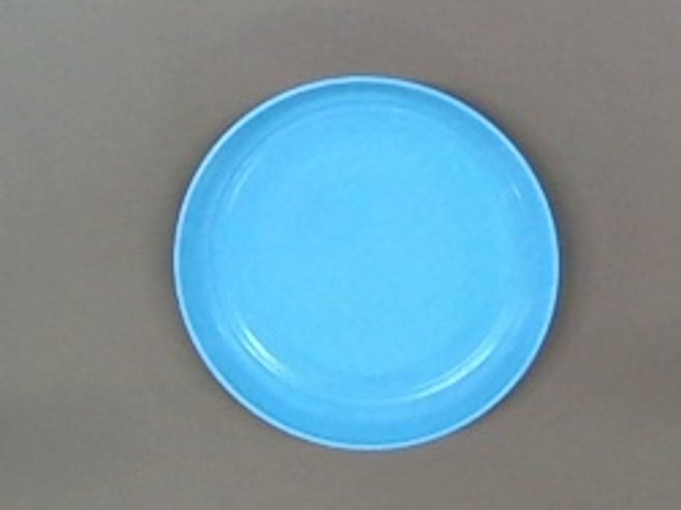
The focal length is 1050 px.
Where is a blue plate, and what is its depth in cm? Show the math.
Location: (367, 261)
Edges: (172, 263), (560, 263)
Size in the image = 560 - 172 = 388 px
Physical size ~ 20.2 cm
Distance from the camera = focal length * physical size / size in the image = 1050 * 20.2 / 388 = 54.7 cm
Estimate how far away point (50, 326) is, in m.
0.576
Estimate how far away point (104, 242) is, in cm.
56.7
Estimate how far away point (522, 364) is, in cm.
55.7
